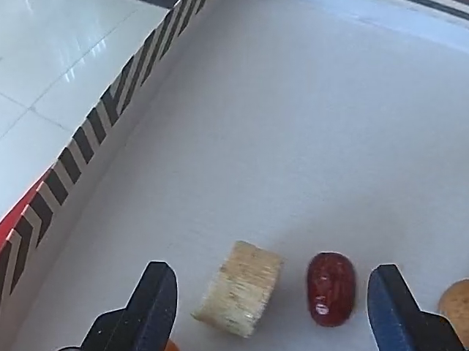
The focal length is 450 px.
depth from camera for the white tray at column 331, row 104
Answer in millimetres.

228 mm

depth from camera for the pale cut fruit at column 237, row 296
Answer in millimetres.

142 mm

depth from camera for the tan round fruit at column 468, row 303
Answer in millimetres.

150 mm

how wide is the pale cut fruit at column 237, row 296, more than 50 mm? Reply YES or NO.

NO

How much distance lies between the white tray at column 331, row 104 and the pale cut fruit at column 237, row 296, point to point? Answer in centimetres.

12.1 cm

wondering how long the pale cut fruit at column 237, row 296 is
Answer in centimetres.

3.0 cm

